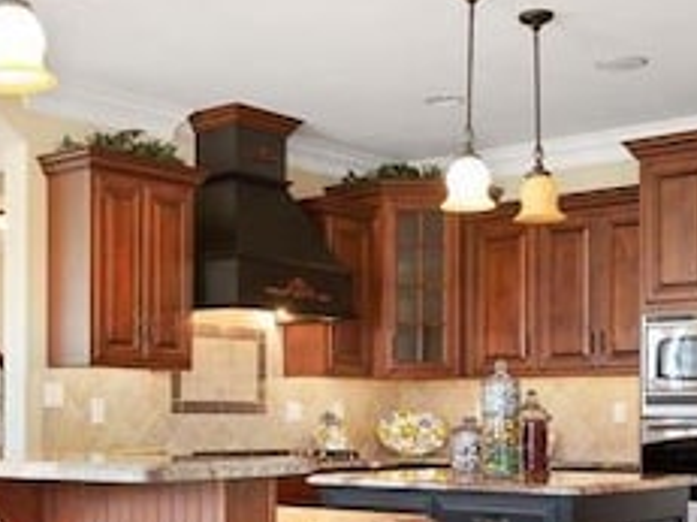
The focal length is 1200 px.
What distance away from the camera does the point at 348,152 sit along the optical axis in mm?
7616

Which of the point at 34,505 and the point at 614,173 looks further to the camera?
the point at 614,173

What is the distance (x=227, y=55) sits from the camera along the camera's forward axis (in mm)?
5531

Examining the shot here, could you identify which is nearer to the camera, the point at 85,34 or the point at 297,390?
the point at 85,34

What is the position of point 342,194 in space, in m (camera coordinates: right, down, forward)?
(-0.05, -0.39, 7.38)

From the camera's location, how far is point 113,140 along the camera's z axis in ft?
19.2

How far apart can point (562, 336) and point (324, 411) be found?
1.56 m

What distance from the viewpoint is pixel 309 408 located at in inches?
294

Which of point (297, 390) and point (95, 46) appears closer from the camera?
point (95, 46)

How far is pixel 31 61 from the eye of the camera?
2.97 m

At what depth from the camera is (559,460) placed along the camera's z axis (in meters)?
7.13

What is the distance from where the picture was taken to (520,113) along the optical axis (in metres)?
6.67

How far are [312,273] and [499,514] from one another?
9.26 ft

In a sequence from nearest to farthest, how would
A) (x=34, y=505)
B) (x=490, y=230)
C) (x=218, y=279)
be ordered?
(x=34, y=505) → (x=218, y=279) → (x=490, y=230)

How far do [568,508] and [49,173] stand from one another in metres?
3.13

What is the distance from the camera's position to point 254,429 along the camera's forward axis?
716 centimetres

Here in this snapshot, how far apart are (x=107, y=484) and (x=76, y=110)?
3998mm

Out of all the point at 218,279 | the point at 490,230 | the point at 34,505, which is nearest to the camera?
the point at 34,505

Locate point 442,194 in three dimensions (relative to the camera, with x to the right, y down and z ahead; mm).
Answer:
(551, -385, 7369)

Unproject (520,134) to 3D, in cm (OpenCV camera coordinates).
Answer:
(98, -72, 717)

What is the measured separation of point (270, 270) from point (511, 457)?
216cm

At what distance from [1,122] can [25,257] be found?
0.65 metres

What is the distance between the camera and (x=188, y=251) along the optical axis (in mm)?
6221
